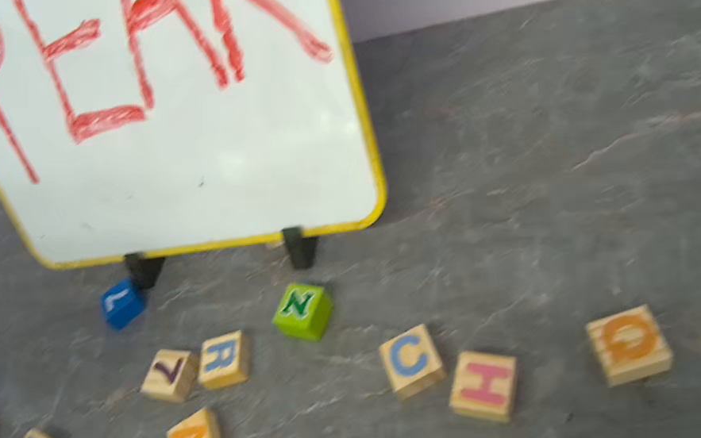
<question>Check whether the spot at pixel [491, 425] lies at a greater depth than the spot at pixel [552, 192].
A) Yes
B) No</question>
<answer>B) No</answer>
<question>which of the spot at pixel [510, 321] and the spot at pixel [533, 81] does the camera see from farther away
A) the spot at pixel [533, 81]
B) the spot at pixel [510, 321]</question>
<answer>A) the spot at pixel [533, 81]</answer>
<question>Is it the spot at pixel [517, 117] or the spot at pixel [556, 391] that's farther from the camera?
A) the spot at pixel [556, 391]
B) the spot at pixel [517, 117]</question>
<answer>B) the spot at pixel [517, 117]</answer>
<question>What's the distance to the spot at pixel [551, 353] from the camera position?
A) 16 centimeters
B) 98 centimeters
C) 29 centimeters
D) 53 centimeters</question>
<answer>C) 29 centimeters</answer>
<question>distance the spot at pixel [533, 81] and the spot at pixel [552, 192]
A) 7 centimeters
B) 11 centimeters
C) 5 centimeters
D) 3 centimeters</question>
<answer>B) 11 centimeters</answer>
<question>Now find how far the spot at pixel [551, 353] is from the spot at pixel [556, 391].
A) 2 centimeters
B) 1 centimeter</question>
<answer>A) 2 centimeters</answer>
